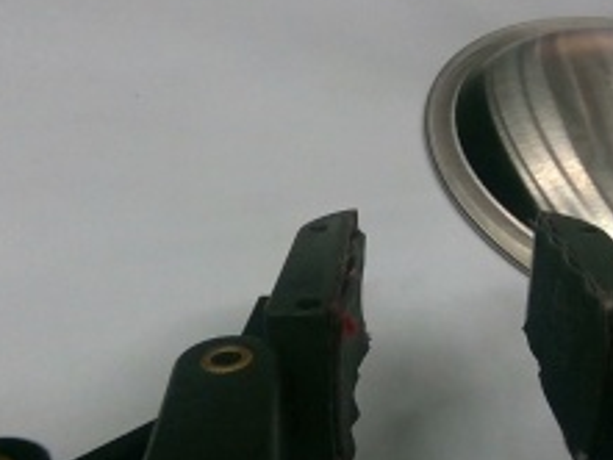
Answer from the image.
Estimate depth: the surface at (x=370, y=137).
18.1 centimetres.
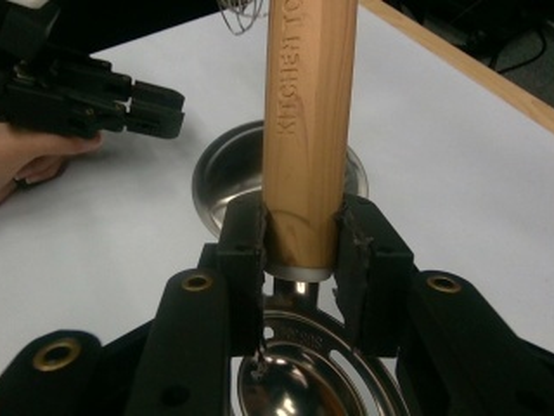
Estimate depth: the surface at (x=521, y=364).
5.3 centimetres.
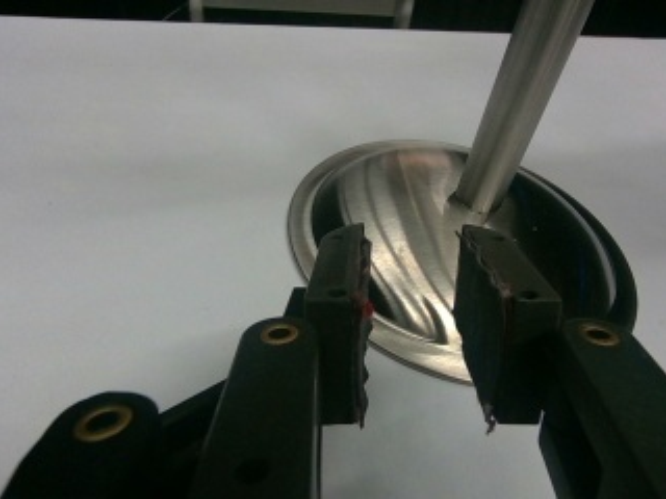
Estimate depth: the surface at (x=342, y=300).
7.5 centimetres.
